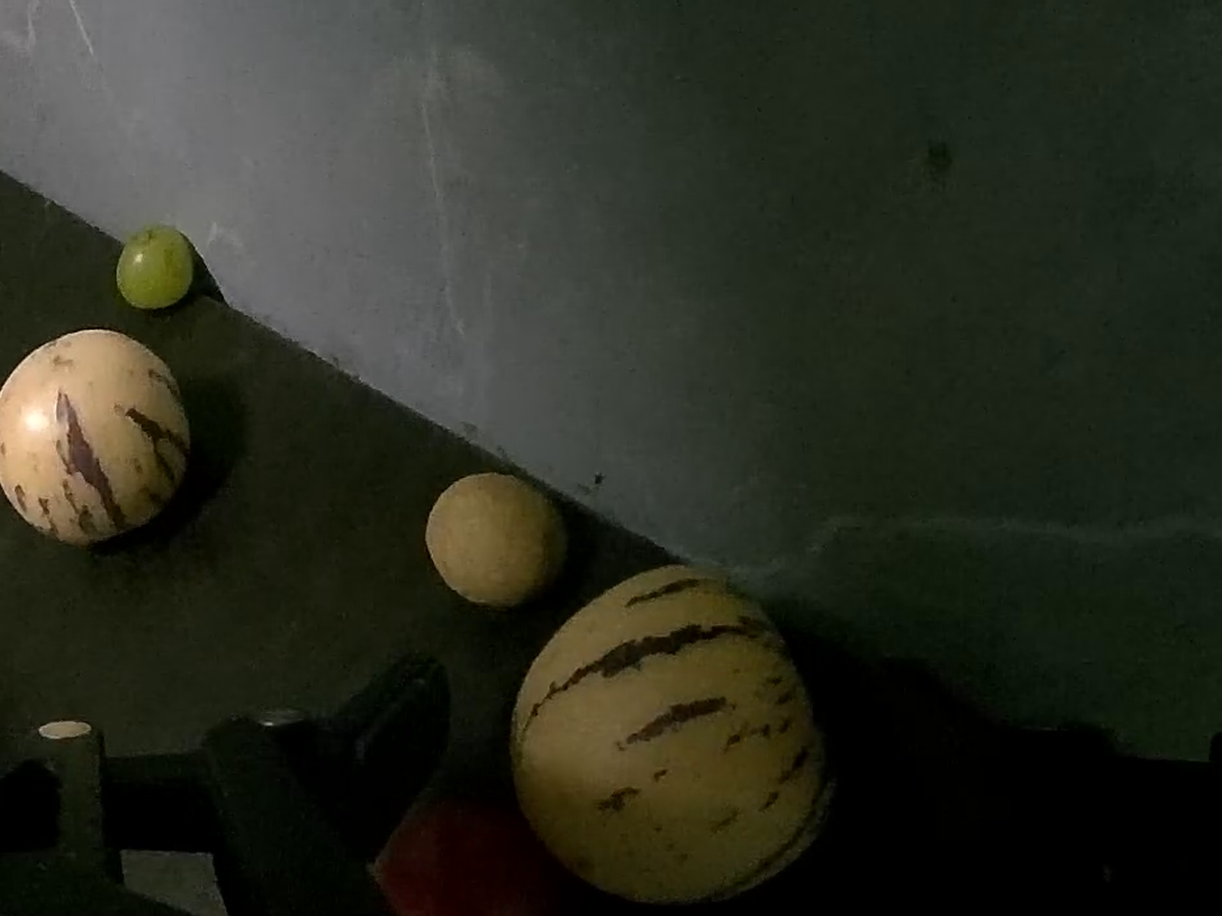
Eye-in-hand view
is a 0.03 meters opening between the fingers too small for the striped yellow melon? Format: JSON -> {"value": true}
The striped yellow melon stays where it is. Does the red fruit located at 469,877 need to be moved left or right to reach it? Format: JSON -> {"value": "right"}
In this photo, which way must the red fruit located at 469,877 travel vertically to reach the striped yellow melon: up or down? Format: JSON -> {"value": "up"}
